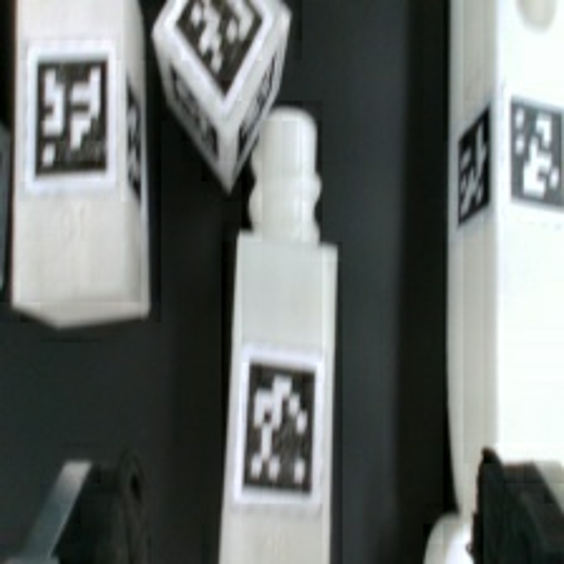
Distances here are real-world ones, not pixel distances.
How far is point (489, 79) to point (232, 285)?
0.099 meters or so.
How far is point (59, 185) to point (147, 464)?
0.059 meters or so.
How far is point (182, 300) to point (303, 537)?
0.064 meters or so.
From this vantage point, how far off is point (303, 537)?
Close to 0.111 meters.
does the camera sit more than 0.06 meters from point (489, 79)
yep
